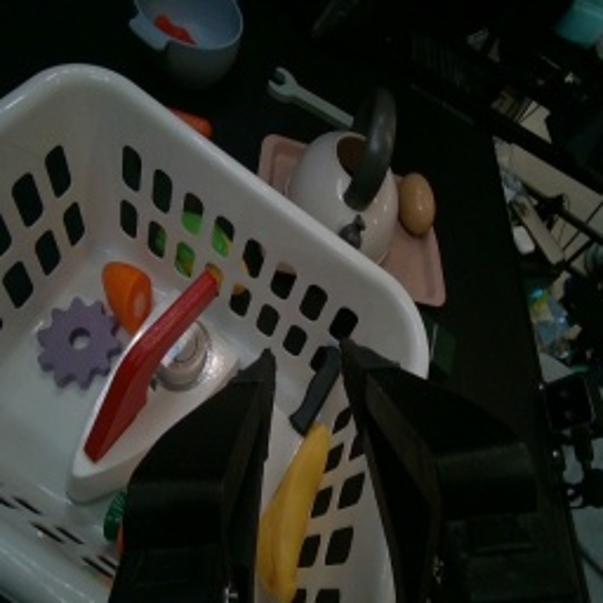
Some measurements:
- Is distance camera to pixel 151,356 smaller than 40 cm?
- Yep.
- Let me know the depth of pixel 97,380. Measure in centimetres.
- 24.9 cm.
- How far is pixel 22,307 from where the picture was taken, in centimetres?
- 23.6 cm.
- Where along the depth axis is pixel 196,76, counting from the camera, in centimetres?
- 38.4 cm.
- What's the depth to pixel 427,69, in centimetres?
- 62.7 cm.
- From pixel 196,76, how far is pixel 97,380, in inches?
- 10.2 in.
